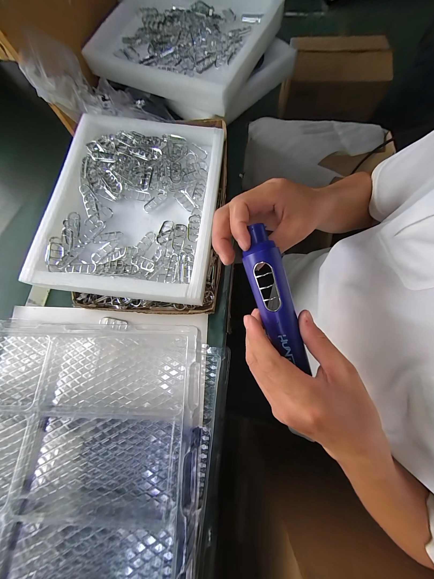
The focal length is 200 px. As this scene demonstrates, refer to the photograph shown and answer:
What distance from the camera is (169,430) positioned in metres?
0.268

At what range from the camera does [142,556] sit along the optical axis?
227mm

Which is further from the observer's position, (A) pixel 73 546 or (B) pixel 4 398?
(B) pixel 4 398

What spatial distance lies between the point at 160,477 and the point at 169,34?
2.664 ft

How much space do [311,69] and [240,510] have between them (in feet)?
6.603

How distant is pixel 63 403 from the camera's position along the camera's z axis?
281 millimetres

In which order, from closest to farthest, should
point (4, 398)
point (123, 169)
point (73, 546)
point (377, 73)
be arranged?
point (73, 546), point (4, 398), point (123, 169), point (377, 73)

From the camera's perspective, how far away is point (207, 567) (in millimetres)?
278

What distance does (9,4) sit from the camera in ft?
1.038

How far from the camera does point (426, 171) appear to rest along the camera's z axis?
23.7cm

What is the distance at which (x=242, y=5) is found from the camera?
1.461 feet

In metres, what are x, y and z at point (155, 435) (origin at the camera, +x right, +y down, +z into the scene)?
(-0.080, 0.189, 0.265)

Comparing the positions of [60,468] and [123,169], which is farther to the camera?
[123,169]

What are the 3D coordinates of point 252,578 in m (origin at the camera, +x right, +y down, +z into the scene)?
(0.108, 0.881, 0.622)

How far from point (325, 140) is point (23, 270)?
1124 millimetres

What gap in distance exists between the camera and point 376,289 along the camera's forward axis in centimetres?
27.1

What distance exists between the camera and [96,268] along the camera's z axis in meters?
0.332

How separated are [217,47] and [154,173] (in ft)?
1.049

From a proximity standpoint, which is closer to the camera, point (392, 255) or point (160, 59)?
point (392, 255)

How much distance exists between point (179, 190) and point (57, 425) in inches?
16.06

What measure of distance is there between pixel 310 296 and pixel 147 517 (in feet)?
1.534

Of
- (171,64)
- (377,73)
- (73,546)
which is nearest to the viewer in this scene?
(73,546)

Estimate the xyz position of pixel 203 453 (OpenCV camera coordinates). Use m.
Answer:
(-0.021, 0.251, 0.312)
